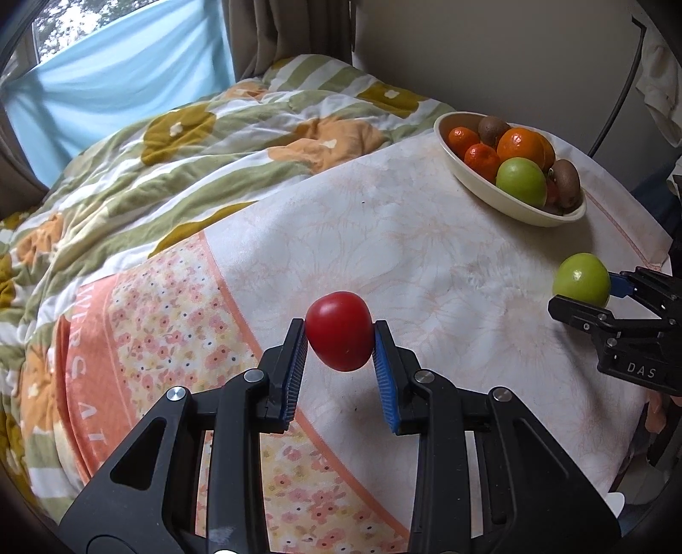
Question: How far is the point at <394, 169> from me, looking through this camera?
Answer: 24.3 centimetres, roughly.

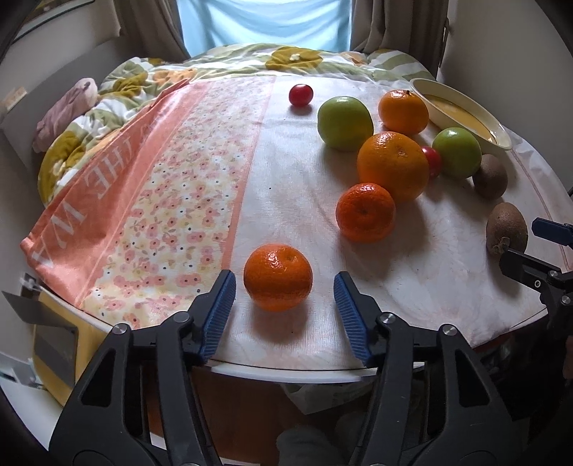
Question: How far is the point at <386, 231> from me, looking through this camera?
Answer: 12.8 centimetres, roughly.

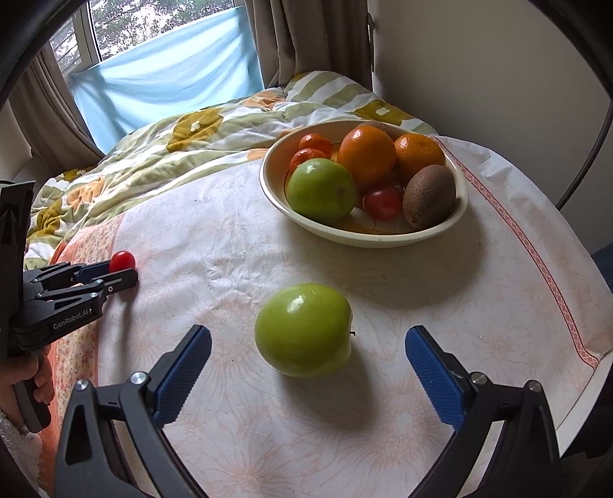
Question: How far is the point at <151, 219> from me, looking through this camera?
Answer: 23.6 centimetres, roughly.

